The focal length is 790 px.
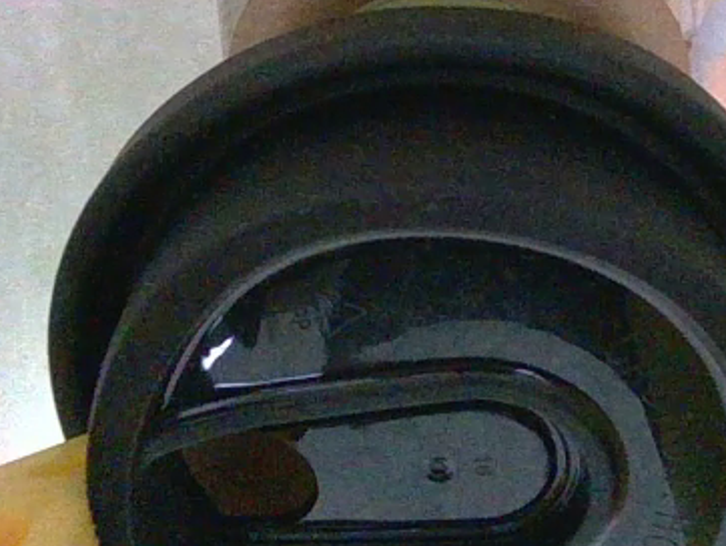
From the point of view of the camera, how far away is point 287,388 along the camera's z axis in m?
0.077

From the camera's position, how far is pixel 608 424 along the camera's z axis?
0.248 feet

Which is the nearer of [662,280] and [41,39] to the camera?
[662,280]

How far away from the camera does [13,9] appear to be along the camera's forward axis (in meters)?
0.222

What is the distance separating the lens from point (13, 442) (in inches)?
12.19

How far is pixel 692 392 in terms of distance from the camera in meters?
0.073

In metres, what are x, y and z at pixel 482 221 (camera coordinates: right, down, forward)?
(0.010, -0.004, 0.065)

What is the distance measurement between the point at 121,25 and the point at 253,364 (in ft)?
0.567

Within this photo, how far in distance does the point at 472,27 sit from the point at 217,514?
0.058 meters

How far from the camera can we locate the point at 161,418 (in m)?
0.079

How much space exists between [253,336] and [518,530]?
0.036 meters

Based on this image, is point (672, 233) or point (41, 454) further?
point (41, 454)

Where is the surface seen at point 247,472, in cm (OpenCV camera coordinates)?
(-1.2, 2.1, 8.6)

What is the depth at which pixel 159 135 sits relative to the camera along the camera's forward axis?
0.079 metres

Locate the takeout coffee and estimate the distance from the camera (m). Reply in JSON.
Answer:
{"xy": [440, 356], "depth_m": 0.075}

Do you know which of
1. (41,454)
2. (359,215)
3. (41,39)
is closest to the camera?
(359,215)

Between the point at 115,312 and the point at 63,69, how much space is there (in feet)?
0.539

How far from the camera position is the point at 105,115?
0.236m
